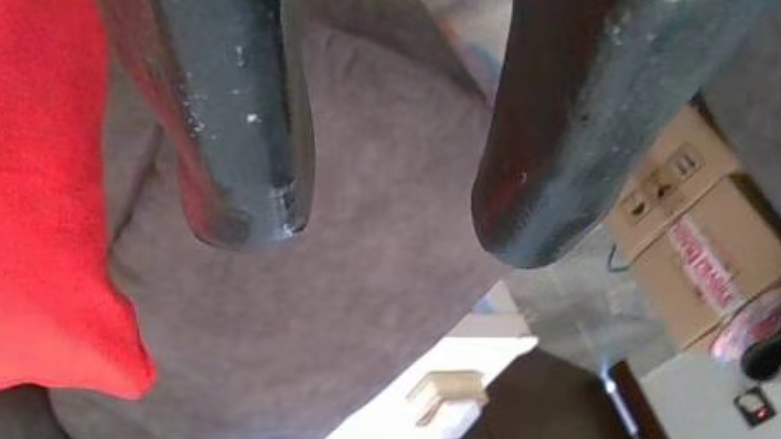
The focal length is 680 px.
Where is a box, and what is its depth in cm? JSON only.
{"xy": [721, 253], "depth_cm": 102.5}
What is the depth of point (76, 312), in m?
0.304
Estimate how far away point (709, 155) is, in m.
1.056
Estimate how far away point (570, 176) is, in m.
0.074
